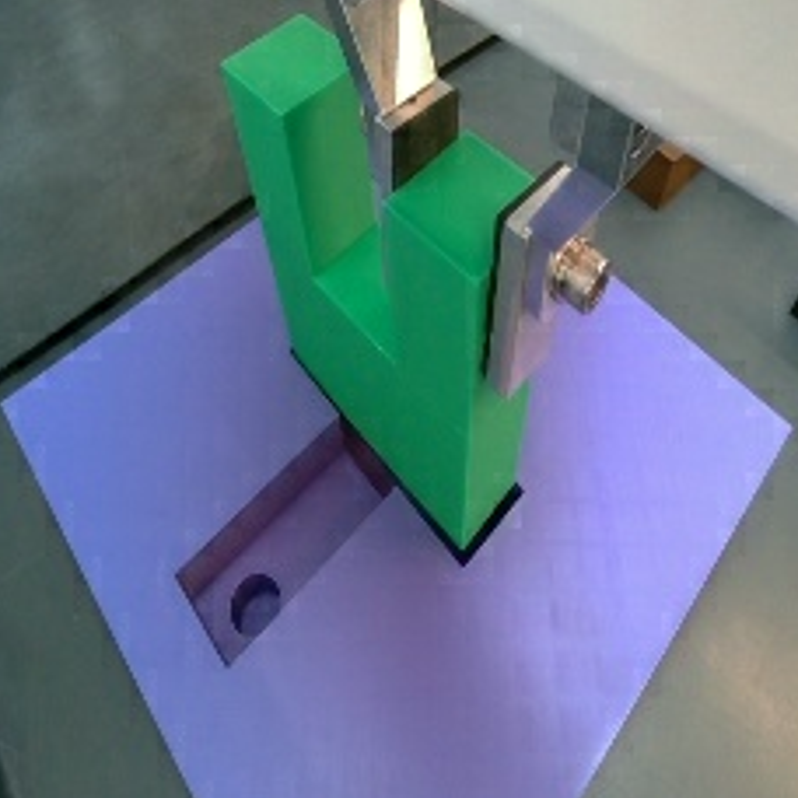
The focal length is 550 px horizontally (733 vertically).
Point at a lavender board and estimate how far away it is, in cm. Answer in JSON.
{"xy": [407, 705], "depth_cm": 17.4}
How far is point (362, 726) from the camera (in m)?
0.17
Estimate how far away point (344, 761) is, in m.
0.17
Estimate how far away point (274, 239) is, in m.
0.20
